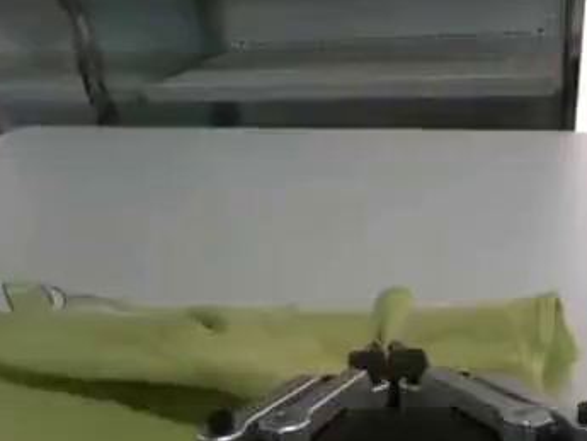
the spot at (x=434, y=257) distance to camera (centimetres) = 38.0
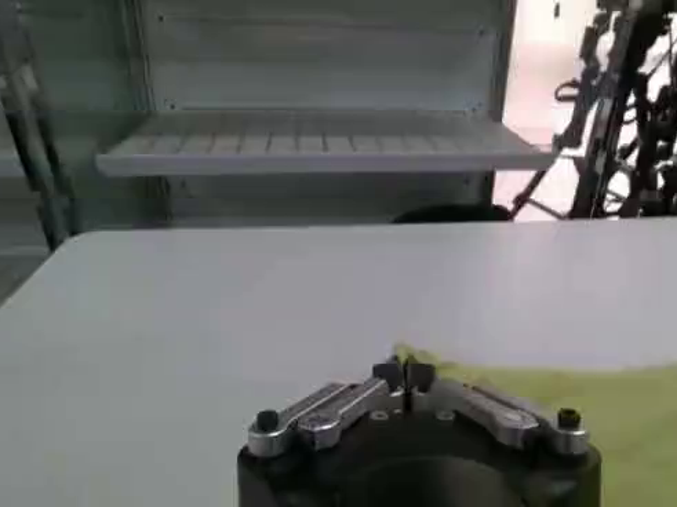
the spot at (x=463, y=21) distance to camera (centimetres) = 114.1
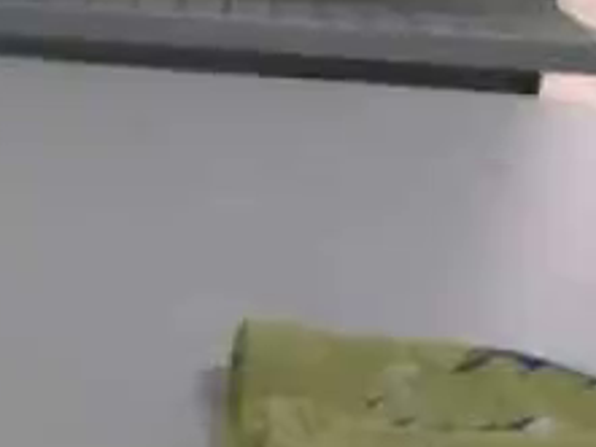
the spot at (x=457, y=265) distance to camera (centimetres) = 37.4
